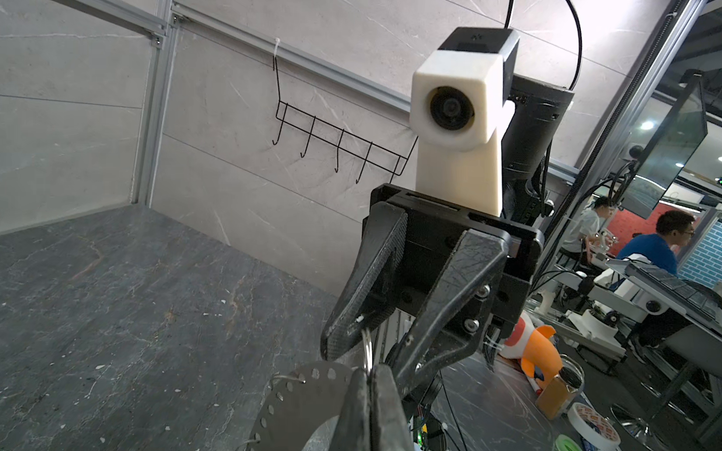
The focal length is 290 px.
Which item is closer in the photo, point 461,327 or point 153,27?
point 461,327

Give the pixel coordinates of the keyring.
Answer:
(287, 378)

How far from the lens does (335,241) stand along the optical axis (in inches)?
31.35

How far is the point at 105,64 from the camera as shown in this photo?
0.64 m

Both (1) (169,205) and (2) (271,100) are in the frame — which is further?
(1) (169,205)

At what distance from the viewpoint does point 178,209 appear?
858 millimetres

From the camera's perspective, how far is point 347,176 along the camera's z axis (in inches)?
29.28

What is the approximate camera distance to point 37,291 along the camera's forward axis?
48.0cm

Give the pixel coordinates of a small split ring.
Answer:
[367,350]

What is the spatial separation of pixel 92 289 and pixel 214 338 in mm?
219

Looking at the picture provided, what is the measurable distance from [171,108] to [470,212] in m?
0.88

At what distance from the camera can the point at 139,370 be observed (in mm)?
431

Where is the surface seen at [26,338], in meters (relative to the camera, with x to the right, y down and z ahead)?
(-0.448, 0.142, 0.416)

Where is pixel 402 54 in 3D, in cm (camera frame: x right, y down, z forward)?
(9.4, -35.9, 65.0)

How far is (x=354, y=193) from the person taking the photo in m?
0.75

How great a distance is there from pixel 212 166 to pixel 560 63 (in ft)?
2.84

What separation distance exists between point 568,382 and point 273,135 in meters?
0.86

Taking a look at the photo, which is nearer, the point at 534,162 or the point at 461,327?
the point at 461,327

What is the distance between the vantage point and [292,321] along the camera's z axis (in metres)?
0.63
